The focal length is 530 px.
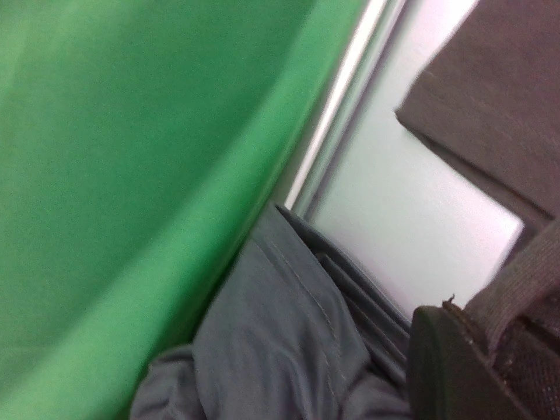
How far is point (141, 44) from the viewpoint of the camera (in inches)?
7.29

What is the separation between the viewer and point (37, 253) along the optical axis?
0.19 meters

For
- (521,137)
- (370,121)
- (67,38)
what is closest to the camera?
(67,38)

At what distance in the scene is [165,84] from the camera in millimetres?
199

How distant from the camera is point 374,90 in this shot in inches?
9.49

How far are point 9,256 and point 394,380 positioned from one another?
5.86 inches

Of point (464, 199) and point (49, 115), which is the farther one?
point (464, 199)

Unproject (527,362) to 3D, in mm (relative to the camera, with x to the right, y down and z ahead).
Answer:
(44, 27, 96)

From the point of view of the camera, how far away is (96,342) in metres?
0.23

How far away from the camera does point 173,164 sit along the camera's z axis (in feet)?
0.71

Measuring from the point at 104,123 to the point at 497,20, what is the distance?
0.15 metres

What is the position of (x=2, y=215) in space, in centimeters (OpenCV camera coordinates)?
(-9.5, 0.2, 17.8)

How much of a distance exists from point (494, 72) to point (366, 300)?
10.2cm

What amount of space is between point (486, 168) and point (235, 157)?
0.10 m

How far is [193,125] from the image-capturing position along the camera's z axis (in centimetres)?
21.6

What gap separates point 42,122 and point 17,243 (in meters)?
0.05

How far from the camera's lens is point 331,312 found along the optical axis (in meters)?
0.20

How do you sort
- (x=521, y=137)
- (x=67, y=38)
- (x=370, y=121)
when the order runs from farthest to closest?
(x=370, y=121) > (x=521, y=137) > (x=67, y=38)

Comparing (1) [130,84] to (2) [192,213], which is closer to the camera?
(1) [130,84]

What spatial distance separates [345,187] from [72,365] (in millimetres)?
145

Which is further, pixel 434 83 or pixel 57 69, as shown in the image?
pixel 434 83

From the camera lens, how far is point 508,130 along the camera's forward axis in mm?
201

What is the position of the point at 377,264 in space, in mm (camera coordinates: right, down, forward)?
(43, 24, 233)
